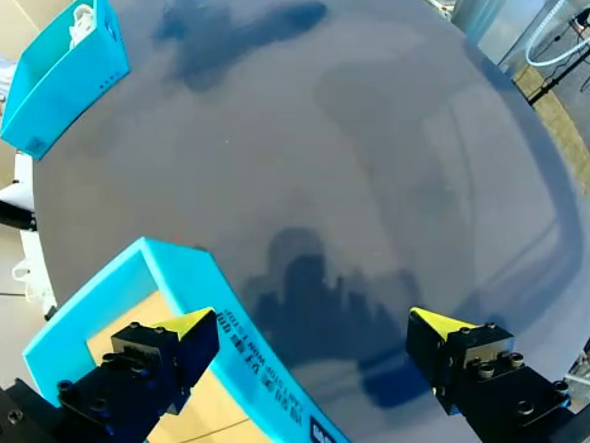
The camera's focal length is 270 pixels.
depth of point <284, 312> 31.0 cm
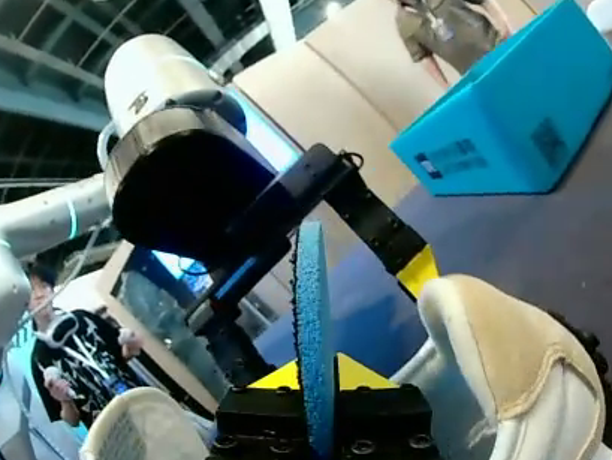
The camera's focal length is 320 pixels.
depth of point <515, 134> 25.5 cm
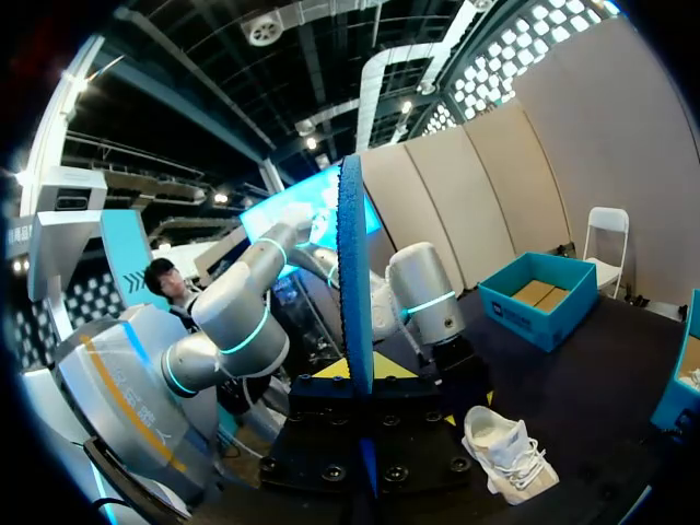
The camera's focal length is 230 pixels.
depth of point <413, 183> 215.9 cm
